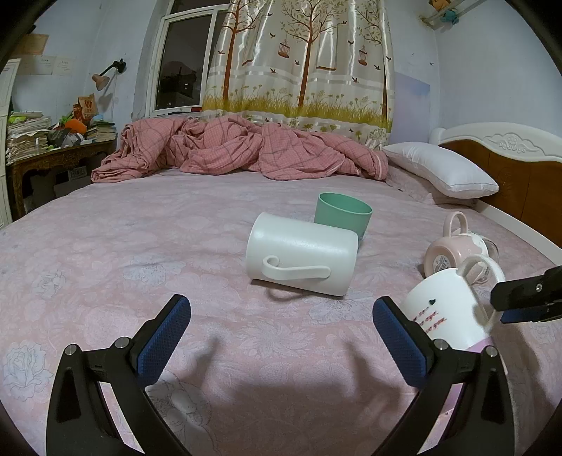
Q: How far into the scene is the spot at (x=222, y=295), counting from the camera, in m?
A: 0.221
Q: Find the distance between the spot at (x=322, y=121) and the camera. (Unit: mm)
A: 1167
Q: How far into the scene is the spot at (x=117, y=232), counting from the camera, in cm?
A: 32.2
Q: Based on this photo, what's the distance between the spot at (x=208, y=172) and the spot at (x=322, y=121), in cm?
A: 75.5
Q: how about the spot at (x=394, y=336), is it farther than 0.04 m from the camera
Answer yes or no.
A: yes
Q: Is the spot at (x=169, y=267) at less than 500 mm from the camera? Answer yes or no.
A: yes
